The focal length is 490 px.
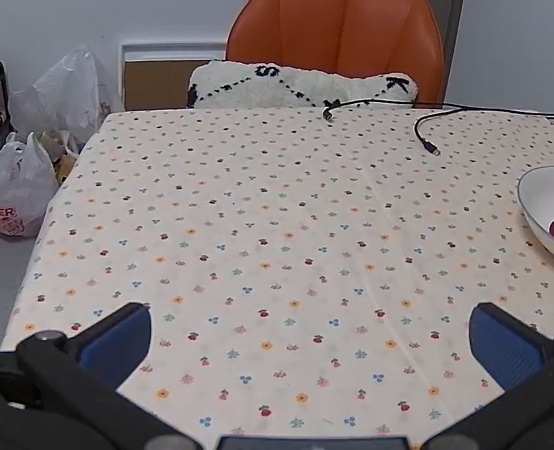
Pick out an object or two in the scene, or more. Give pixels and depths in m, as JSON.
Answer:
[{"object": "orange chair", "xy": [338, 31], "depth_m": 1.033}, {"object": "white oval bowl", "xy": [540, 194], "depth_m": 0.483}]

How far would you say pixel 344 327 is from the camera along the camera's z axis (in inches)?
13.88

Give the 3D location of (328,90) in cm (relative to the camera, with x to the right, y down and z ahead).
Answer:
(10.5, -27.5, 96.5)

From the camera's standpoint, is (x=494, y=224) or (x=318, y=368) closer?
(x=318, y=368)

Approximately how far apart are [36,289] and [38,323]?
39mm

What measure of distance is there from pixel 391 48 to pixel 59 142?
119.0cm

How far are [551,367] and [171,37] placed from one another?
1880 mm

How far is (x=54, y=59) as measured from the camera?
1706mm

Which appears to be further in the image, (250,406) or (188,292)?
(188,292)

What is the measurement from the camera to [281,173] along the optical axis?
0.53 meters

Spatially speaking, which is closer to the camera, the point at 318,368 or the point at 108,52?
the point at 318,368

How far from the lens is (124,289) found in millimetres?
371

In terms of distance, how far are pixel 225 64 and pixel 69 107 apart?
0.85m

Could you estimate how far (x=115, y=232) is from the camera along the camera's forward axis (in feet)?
1.41

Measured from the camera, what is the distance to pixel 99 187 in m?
0.49

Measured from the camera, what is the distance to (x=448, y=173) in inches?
21.84

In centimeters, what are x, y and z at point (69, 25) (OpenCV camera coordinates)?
(-81.7, -75.5, 164.0)

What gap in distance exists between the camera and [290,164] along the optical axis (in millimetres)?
554
